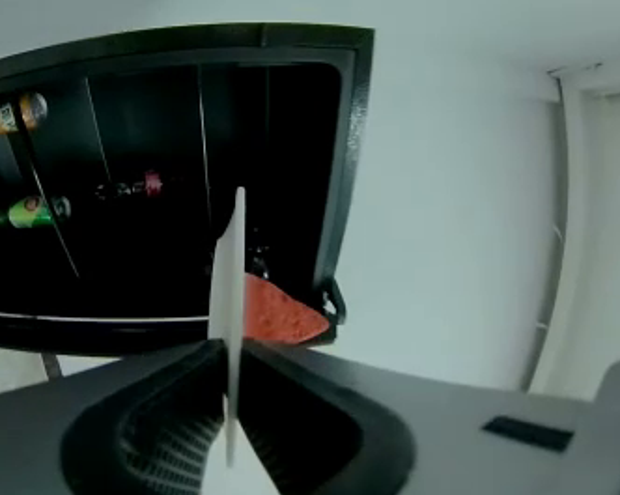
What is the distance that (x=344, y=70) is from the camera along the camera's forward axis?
0.807 ft

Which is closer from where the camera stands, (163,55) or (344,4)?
(163,55)

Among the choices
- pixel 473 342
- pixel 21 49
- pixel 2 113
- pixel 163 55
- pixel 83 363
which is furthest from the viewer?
pixel 473 342

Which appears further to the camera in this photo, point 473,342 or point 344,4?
point 473,342

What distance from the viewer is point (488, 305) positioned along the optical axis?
4.508ft

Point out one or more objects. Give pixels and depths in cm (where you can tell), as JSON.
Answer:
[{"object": "plate", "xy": [232, 277]}, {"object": "fridge", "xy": [99, 193], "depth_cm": 45.9}, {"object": "watermelon", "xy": [284, 316], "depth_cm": 17.3}]

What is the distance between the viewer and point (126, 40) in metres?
0.165

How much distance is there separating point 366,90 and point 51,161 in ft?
1.926

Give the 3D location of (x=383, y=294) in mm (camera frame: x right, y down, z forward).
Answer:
(288, 182, 1133)

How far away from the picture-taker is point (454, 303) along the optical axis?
1.284 m

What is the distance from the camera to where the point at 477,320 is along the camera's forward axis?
4.535ft

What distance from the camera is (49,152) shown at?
377 mm

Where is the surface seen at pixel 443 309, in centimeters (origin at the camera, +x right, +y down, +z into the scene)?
(59.9, 27.9, 127.5)

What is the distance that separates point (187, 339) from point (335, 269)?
0.772 feet

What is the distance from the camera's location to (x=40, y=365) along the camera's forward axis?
2.955 ft

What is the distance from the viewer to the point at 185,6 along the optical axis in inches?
18.19

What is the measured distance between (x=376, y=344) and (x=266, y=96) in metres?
1.080

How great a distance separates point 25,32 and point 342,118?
2.614 feet
